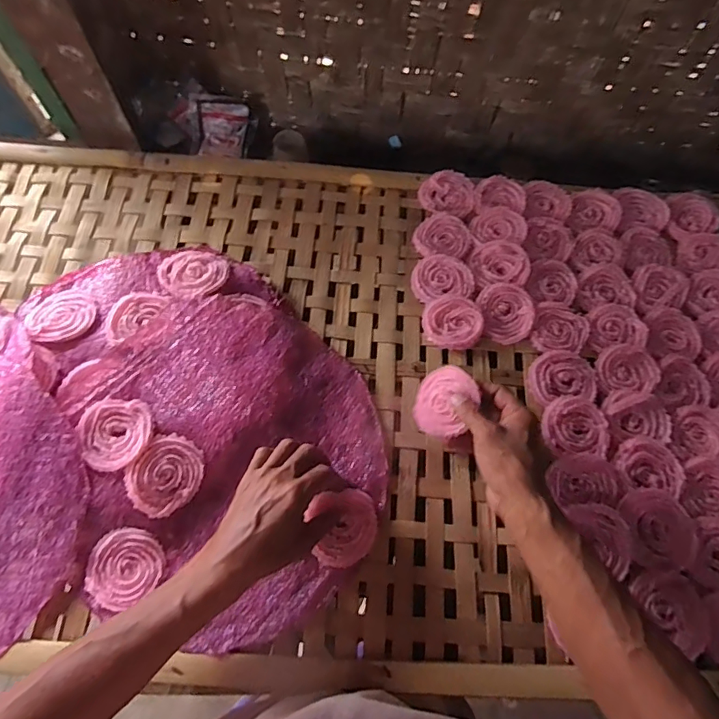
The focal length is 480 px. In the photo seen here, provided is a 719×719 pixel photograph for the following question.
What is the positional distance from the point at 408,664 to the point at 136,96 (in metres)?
0.80

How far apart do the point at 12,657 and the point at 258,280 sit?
1.429 feet

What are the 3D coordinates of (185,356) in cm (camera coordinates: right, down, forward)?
(-19.3, -0.4, 53.4)

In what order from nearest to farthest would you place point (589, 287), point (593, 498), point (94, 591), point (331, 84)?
1. point (94, 591)
2. point (593, 498)
3. point (589, 287)
4. point (331, 84)

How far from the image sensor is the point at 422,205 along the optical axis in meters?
0.65

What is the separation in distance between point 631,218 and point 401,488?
1.567 ft

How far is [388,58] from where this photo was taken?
67.5 centimetres

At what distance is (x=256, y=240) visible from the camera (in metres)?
0.62

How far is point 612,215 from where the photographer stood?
637 mm

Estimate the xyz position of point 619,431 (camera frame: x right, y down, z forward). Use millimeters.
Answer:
(292, 80, 537)

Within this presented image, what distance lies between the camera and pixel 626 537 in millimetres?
489

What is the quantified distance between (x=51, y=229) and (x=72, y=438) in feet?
0.97

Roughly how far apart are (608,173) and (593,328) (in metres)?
0.41

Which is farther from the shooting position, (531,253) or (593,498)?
(531,253)

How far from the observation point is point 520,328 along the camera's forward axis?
57.9 centimetres

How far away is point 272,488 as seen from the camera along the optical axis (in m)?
0.43

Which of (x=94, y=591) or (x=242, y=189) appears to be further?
(x=242, y=189)

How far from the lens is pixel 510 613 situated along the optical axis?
0.47 metres

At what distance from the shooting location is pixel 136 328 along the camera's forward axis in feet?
1.78

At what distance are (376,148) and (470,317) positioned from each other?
1.403 feet

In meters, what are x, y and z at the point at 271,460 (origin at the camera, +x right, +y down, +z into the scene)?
(-0.084, 0.096, 0.464)

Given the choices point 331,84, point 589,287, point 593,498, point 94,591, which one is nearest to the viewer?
point 94,591

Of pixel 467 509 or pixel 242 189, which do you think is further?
pixel 242 189
